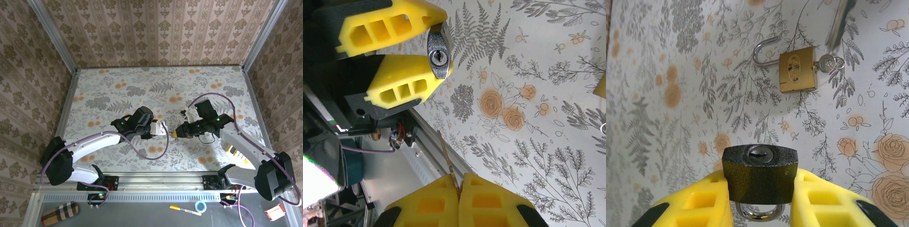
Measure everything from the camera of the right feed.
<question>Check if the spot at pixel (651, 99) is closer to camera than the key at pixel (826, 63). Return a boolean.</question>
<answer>false</answer>
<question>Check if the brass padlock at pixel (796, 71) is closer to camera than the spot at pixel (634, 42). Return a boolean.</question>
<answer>true</answer>
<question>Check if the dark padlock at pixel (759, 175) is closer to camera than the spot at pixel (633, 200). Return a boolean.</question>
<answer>true</answer>
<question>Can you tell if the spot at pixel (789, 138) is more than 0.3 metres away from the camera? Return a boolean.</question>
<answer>false</answer>
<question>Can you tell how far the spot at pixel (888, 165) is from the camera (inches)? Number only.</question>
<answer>6.6</answer>
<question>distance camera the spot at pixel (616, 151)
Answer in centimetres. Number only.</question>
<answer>40.2</answer>
